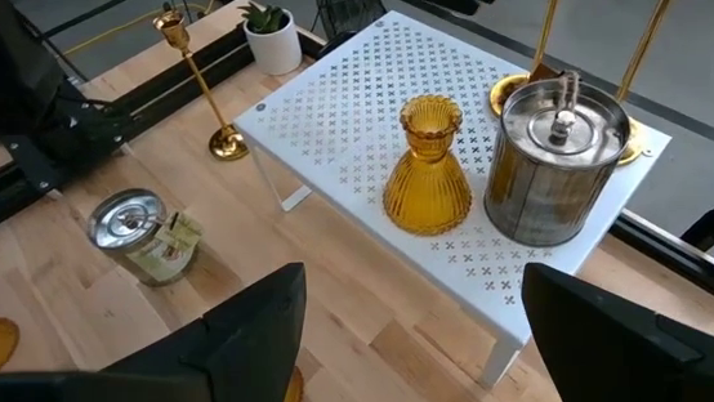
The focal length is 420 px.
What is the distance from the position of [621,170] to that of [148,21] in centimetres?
300.8

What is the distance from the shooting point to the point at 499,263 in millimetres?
290

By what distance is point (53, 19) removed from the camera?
2763mm

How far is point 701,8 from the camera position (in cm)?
204.5

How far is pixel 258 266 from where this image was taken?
493mm

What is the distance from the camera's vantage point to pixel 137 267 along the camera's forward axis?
45.5 centimetres

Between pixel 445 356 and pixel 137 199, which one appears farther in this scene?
pixel 137 199

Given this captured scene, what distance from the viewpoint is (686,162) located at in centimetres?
153.8

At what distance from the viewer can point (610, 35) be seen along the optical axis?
2009mm

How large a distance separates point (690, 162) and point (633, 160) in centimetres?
162.3

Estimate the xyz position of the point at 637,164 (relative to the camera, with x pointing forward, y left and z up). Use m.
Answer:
(0.326, -0.231, 0.030)

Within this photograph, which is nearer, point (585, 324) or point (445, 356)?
point (585, 324)

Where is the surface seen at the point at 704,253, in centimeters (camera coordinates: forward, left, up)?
(41.8, -37.3, -5.6)

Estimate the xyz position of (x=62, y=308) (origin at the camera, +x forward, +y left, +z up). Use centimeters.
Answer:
(49.3, 33.8, -12.4)

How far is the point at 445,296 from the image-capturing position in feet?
1.45

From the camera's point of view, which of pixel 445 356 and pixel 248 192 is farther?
pixel 248 192

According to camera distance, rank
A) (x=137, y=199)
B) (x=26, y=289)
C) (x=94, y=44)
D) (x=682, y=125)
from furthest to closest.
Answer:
1. (x=94, y=44)
2. (x=682, y=125)
3. (x=26, y=289)
4. (x=137, y=199)

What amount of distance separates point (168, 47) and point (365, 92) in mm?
538

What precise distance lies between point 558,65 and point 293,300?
7.182ft

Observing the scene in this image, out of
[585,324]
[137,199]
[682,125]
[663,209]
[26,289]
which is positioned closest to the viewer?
[585,324]

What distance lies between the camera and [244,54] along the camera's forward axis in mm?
717

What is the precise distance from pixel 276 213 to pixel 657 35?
2.30 meters

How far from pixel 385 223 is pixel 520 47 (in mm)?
2070
